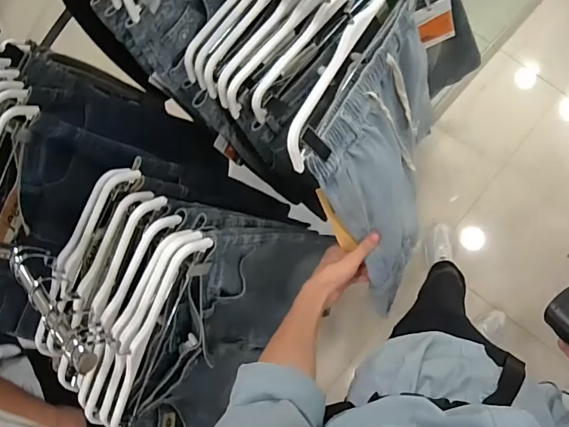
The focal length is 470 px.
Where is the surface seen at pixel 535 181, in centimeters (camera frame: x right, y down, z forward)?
(89.9, -11.6, 150.2)

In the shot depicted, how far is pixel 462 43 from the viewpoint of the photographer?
2.886 ft

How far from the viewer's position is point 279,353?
529 mm

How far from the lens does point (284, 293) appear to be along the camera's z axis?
94.5 centimetres

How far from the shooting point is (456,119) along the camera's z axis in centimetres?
158.0

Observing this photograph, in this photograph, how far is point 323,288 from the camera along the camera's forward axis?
26.30 inches

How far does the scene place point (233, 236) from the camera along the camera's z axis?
69.3 centimetres

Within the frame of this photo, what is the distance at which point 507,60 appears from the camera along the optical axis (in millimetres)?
1532

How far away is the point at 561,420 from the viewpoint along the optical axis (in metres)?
0.442

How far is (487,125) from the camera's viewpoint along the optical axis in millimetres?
1536
